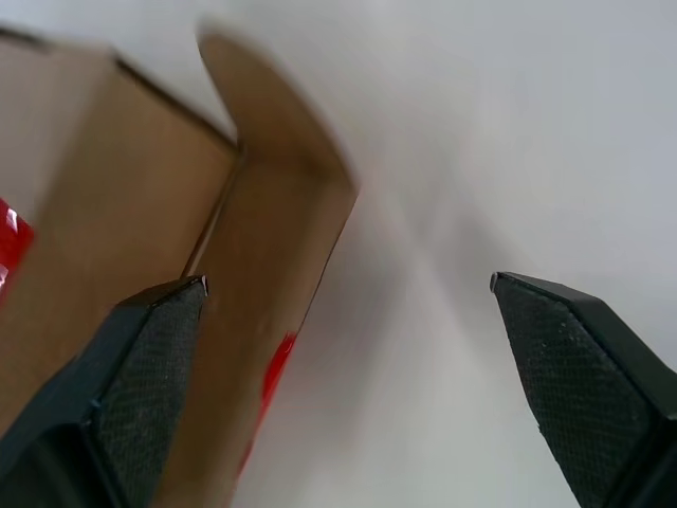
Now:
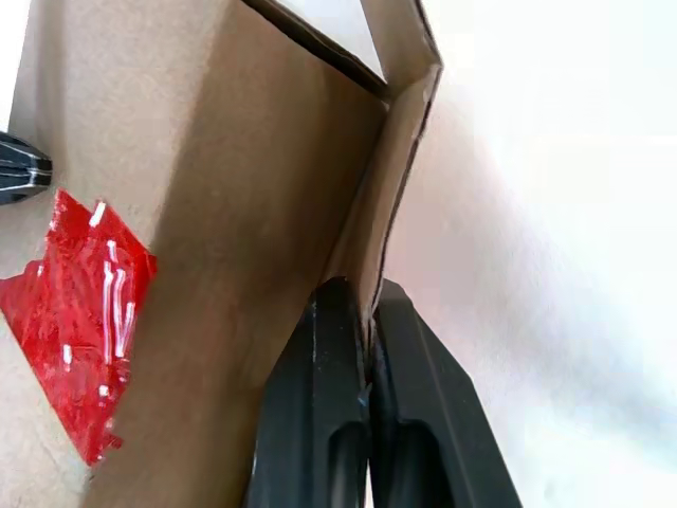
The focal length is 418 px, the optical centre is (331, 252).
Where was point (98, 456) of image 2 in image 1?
out of view
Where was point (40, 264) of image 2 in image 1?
out of view
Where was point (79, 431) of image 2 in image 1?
out of view
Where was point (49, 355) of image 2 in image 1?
out of view
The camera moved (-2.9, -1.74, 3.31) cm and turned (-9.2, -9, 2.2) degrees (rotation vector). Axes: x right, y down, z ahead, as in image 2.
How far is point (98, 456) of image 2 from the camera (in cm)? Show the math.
Same point in image 1: out of view, so can't triangulate
Depth: about 7.8 cm
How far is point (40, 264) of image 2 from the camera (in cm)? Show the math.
Same point in image 1: out of view, so can't triangulate
Depth: about 8.9 cm
